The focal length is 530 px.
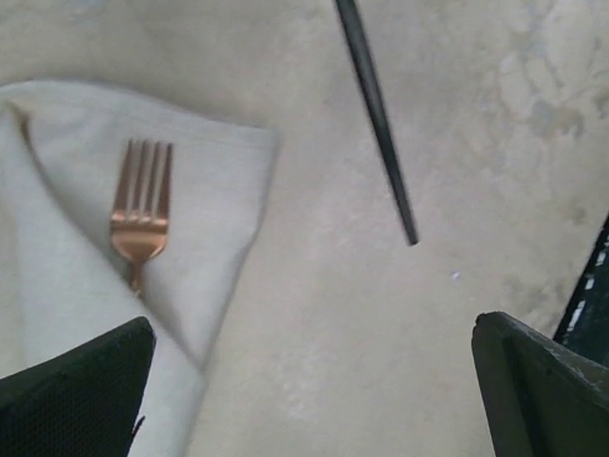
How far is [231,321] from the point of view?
1.009ft

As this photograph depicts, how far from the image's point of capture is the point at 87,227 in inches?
10.39

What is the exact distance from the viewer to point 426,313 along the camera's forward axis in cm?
34.1

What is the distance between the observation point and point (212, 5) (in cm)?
28.8

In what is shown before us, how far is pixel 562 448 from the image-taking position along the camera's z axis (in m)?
0.093

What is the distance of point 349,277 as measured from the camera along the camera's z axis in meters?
0.325

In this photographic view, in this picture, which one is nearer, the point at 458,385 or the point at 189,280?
the point at 189,280

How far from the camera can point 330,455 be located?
1.093 feet

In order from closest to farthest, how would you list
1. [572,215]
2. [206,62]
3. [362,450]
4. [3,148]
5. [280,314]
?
[3,148], [206,62], [280,314], [362,450], [572,215]

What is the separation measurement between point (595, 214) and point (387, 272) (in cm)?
16.9

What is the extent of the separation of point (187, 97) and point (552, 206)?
25.1 centimetres

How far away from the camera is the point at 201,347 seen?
0.936ft

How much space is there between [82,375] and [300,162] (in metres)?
0.216

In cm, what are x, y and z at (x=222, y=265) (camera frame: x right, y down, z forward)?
(-4.2, 1.9, 28.4)

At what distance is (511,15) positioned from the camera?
1.103 ft

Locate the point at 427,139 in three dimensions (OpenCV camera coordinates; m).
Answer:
(0.077, -0.055, 0.329)

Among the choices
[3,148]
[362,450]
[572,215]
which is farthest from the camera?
[572,215]

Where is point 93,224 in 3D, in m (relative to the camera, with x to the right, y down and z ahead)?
(-0.101, -0.002, 0.266)

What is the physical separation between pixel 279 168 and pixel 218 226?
51mm

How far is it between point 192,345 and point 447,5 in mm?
250

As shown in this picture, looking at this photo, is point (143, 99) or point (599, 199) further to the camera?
point (599, 199)

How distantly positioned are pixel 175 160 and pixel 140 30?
0.237 feet
